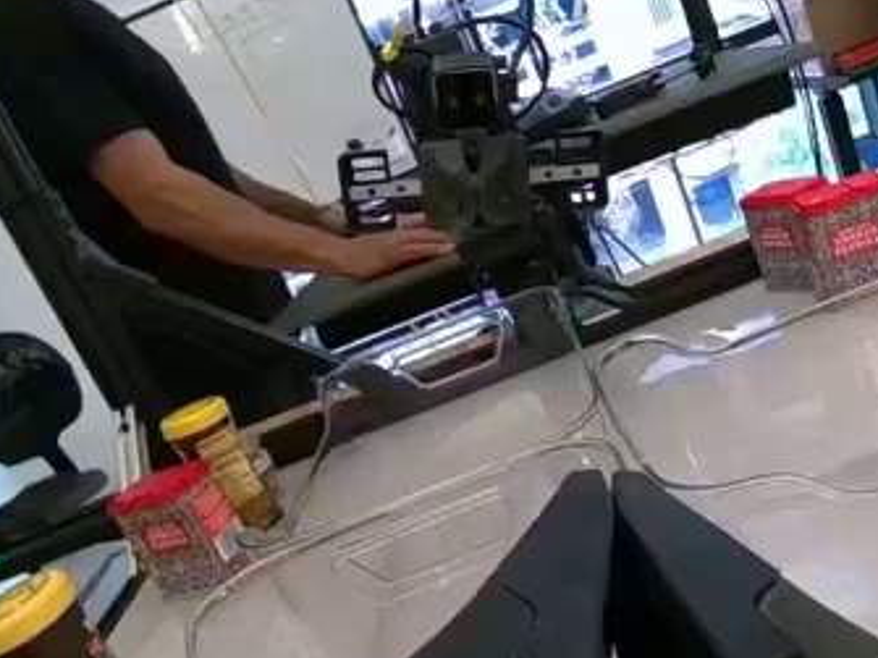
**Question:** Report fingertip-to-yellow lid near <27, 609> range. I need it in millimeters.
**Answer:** The Euclidean distance from the gripper fingertips to the yellow lid near <27, 609> is 379 millimetres.

